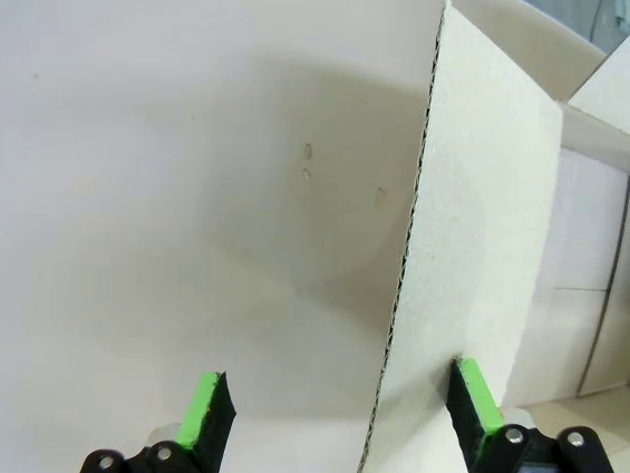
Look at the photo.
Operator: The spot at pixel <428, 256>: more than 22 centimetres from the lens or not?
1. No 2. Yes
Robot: 1
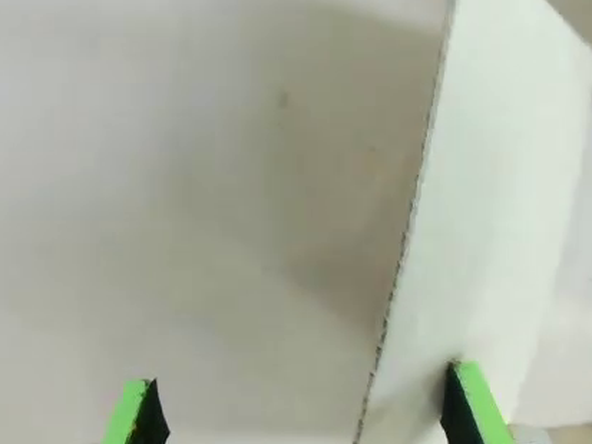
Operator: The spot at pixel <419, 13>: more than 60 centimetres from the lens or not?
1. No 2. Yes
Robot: 1
